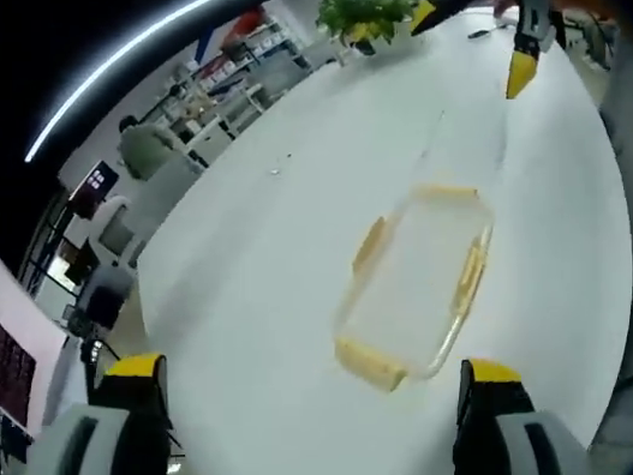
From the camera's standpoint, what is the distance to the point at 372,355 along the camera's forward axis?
187 millimetres

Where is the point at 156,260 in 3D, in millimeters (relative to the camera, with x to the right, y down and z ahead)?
(-492, 69, 668)

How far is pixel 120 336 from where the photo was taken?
8.248 feet

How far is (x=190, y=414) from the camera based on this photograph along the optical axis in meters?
0.243

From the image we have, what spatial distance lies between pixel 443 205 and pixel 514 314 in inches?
5.34

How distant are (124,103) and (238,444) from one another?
227.76 inches

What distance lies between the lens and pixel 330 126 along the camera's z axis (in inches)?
20.66

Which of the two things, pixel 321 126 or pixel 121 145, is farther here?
pixel 121 145

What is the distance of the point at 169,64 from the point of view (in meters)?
3.737

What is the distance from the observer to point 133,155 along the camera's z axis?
1793 millimetres

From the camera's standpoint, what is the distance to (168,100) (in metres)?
4.000

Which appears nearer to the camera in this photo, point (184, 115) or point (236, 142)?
point (236, 142)

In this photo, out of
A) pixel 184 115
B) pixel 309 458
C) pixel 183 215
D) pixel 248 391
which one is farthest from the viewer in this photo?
pixel 184 115

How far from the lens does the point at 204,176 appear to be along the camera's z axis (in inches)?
35.98

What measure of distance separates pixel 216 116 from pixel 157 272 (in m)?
2.704

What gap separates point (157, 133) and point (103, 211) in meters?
0.882

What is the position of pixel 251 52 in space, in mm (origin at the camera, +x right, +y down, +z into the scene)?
(-1133, -3292, 3493)

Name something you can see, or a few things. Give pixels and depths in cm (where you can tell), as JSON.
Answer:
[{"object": "clear plastic container", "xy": [413, 284]}, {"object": "seated person", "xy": [149, 149], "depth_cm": 185.6}, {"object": "white table", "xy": [248, 258], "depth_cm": 37.8}, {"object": "monitor", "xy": [0, 359]}, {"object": "potted plant", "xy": [364, 11]}]
